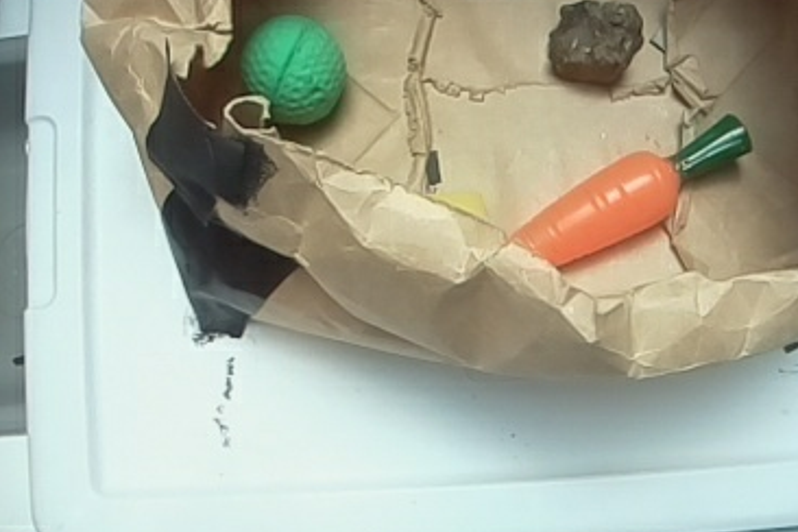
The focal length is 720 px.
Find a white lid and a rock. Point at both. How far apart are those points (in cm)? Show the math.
White lid: pixel (511, 439), depth ≈ 29.6 cm
Rock: pixel (598, 40), depth ≈ 28.7 cm
Difference in the image plane ≈ 16.5 cm
Depth difference = 29.6 − 28.7 = 0.9 cm
Distance = √(difference in the image plane² + depth difference²) = √(16.5² + 0.9²) = 16.5 cm
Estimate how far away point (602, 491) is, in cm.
29.2
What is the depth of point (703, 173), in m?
0.293
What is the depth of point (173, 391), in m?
0.300
